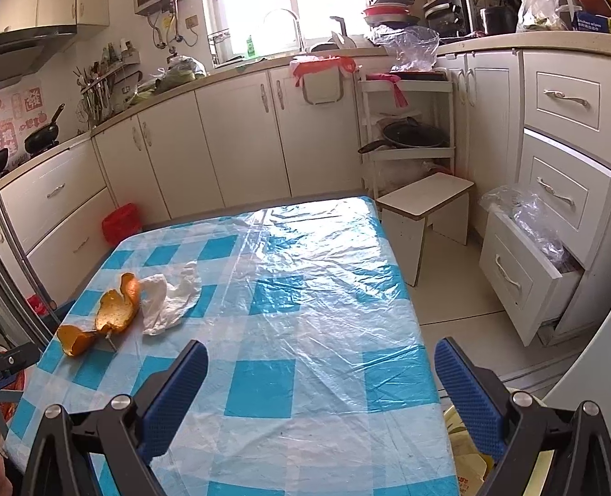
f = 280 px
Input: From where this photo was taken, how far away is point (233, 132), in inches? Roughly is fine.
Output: 49
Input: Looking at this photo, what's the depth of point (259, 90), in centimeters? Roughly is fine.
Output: 113
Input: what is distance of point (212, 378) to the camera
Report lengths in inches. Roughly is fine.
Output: 9
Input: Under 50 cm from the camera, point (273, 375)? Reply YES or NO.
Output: YES
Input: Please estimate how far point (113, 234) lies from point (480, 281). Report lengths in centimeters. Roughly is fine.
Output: 175
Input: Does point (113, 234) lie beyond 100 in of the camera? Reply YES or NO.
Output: NO
